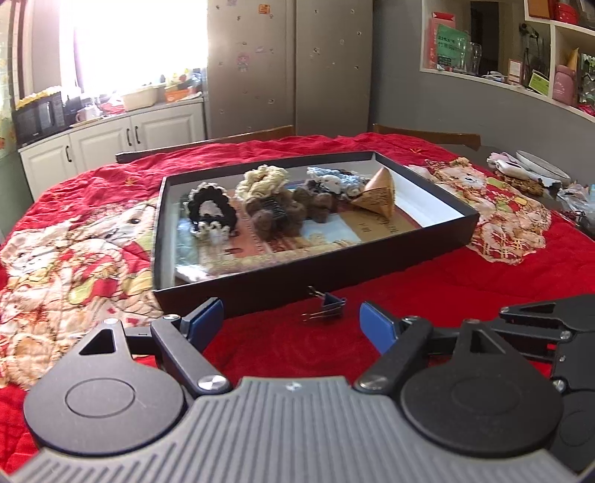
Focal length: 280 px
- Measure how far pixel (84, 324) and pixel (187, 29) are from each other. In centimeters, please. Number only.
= 212.9
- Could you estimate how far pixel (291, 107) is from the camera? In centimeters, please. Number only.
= 132.0
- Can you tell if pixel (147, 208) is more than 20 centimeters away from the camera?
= Yes.
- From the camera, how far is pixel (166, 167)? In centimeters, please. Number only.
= 45.7
